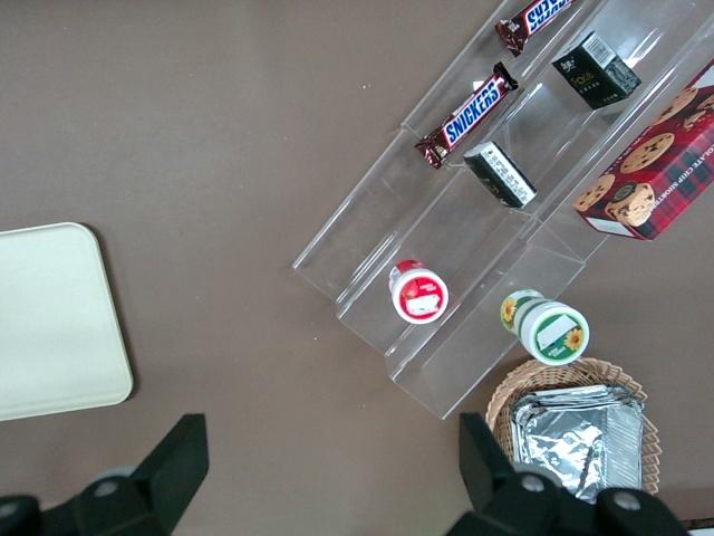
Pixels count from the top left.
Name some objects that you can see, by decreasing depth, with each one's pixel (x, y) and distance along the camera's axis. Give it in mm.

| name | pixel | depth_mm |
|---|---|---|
| round wicker basket | [533, 375] | 633 |
| clear plastic tray | [403, 207] | 597 |
| chocolate bar | [435, 146] | 514 |
| chocolate bar | [489, 162] | 422 |
| white red container | [418, 295] | 397 |
| white green container | [555, 333] | 376 |

